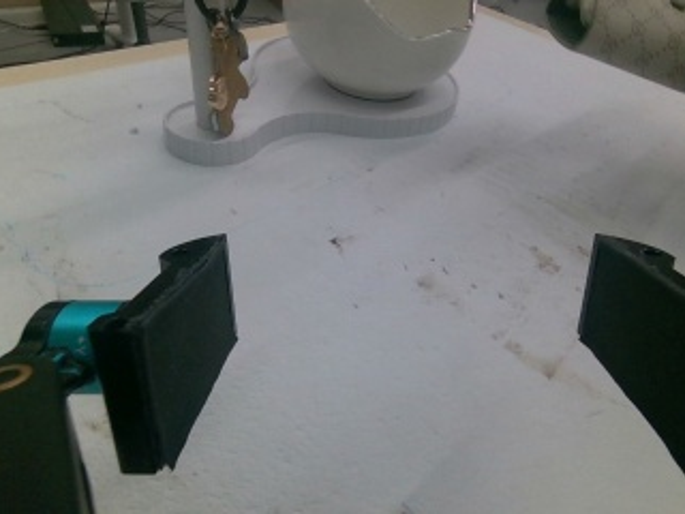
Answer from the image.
how far between the white post at column 204, row 65 and the spot at pixel column 384, row 264 -> Around 0.148 meters
how far is the small brown keychain at column 225, row 91 from the spot at pixel column 486, row 268 in real life -> Around 0.175 meters
Does the spot at pixel column 384, row 264 or the spot at pixel column 439, row 108 sit farther from the camera? -> The spot at pixel column 439, row 108
What's the depth of the spot at pixel column 84, row 50 in this frame? -> Around 1.688 meters
